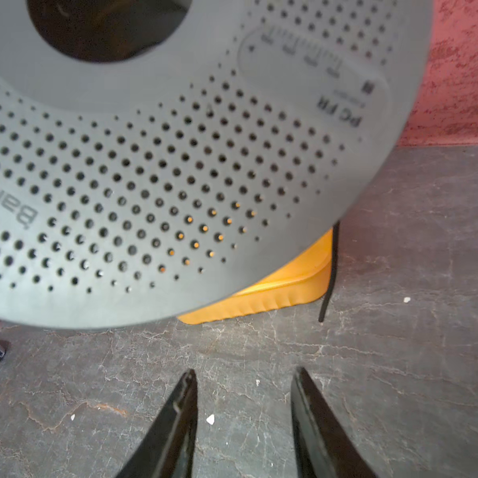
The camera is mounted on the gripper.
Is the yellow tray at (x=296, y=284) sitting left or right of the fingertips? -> Right, as far as I can tell.
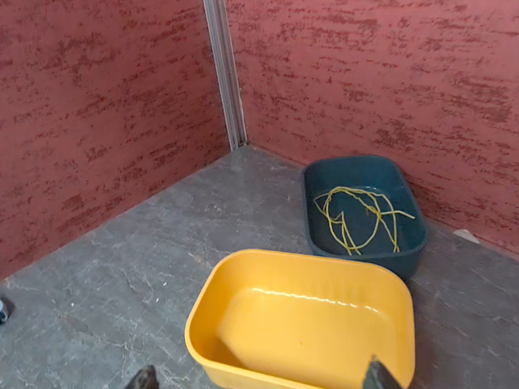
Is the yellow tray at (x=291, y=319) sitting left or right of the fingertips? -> Right, as far as I can tell.
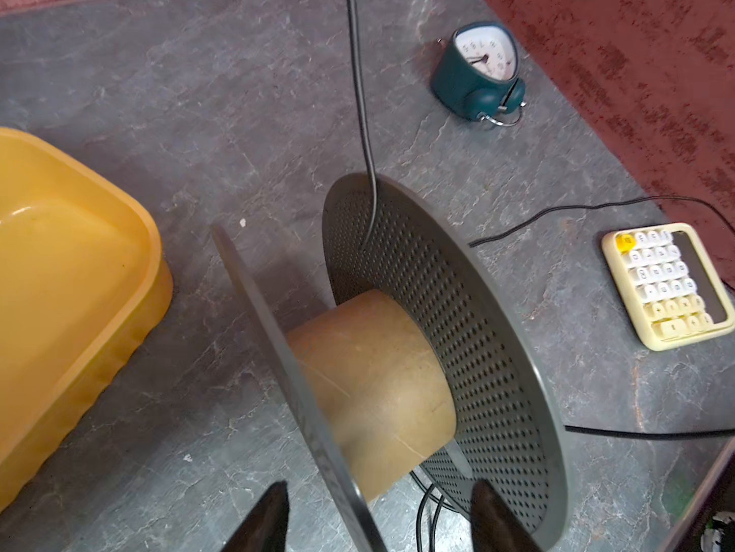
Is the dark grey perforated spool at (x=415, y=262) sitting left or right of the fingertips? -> Right, as far as I can tell.
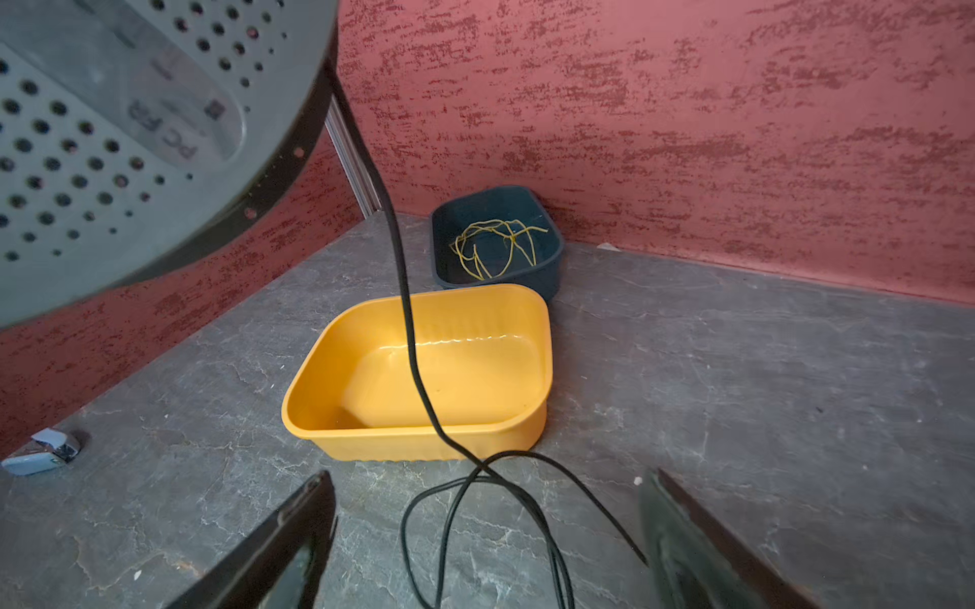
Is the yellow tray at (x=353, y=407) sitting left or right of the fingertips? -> Left, as far as I can tell.
